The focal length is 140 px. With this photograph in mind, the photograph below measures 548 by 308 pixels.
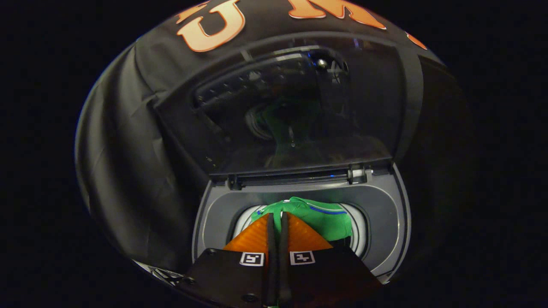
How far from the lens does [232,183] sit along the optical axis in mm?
261

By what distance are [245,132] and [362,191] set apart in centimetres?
20.6

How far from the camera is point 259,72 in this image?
0.392ft

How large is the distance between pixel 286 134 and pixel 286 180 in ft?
0.32

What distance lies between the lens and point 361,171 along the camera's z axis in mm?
188

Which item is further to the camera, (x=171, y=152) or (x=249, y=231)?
(x=171, y=152)

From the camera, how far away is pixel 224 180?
0.27 m

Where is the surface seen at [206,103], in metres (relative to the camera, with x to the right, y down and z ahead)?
(-0.099, -0.088, 0.161)

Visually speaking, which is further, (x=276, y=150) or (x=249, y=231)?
(x=276, y=150)

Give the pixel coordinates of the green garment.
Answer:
[328,218]

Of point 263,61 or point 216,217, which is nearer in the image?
point 263,61

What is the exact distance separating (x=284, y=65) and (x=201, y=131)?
164mm

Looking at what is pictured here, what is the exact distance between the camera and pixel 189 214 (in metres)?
0.66

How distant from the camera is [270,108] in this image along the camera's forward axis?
15.5 cm

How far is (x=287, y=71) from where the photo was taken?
0.12m

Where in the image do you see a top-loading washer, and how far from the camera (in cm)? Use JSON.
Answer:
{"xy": [385, 223], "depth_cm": 14.1}

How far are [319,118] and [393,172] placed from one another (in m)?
0.16

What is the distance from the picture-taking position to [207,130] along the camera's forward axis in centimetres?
19.4

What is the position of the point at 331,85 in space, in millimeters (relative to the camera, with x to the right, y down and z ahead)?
(57, -90, 122)
